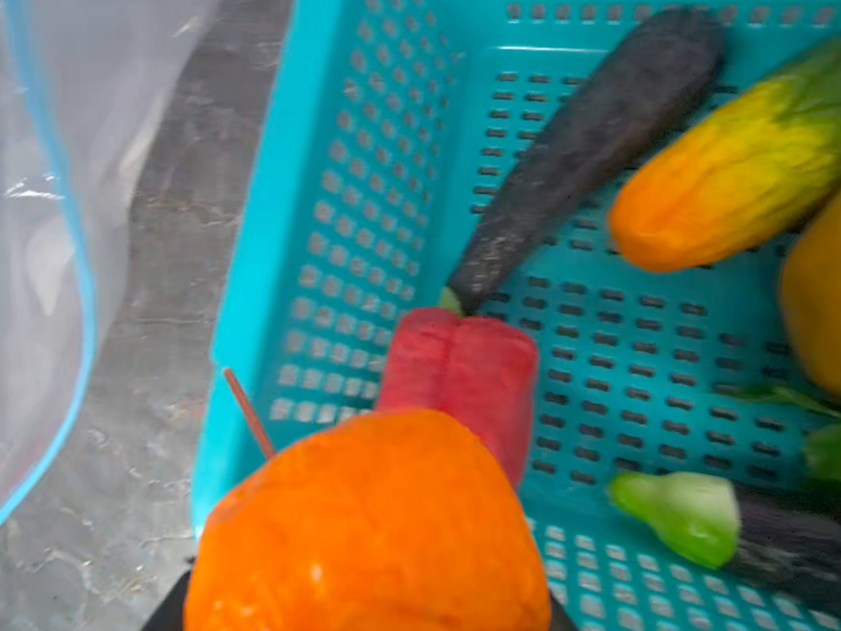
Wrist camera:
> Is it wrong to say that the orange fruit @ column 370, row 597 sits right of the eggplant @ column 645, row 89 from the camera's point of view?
Yes
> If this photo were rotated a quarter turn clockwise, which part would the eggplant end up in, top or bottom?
Bottom
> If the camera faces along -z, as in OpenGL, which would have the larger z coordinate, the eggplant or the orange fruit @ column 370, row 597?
The orange fruit
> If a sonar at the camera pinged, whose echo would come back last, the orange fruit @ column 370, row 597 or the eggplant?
The eggplant
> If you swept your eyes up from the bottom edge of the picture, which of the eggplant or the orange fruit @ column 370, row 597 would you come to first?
The orange fruit
